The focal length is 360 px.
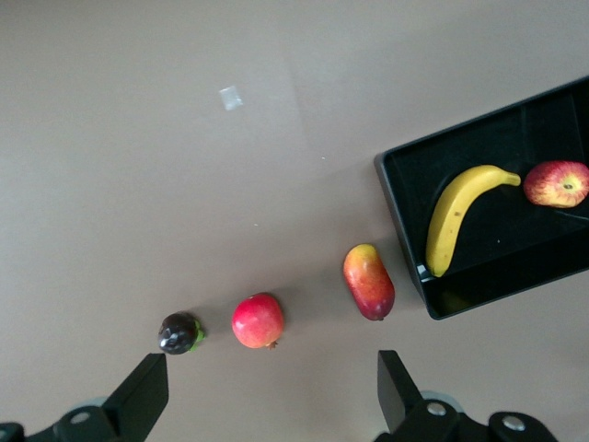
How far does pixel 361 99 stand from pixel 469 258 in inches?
11.92

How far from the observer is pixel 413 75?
510mm

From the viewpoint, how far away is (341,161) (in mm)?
534

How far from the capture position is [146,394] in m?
0.130

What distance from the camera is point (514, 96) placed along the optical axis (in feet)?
1.692

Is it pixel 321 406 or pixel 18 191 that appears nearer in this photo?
pixel 18 191

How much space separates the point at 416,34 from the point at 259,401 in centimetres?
63.5

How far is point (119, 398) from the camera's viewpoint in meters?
0.115

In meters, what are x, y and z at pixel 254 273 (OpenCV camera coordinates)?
(-0.068, 0.077, 0.571)

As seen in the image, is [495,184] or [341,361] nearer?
[495,184]

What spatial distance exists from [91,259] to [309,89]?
431 millimetres

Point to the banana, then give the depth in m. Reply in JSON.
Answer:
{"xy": [450, 221], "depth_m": 0.516}

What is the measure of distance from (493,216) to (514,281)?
0.111 meters

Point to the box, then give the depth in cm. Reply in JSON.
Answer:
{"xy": [502, 293], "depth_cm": 47.9}

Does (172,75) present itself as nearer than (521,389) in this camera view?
Yes

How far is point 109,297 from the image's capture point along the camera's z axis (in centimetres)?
58.1

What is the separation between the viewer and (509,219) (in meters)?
0.556

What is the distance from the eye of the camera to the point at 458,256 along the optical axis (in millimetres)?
568

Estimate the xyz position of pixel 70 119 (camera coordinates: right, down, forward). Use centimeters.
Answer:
(-33.5, -15.6, 52.2)
